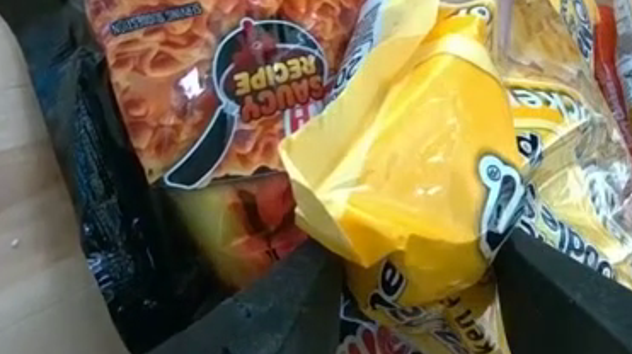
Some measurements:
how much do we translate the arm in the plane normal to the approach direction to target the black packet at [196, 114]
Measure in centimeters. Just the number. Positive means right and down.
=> [-4.2, -2.7]
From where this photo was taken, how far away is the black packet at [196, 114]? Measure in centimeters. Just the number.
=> 10.2
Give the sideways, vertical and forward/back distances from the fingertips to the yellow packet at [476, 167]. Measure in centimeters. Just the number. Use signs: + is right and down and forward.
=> [0.8, -2.2, -1.0]
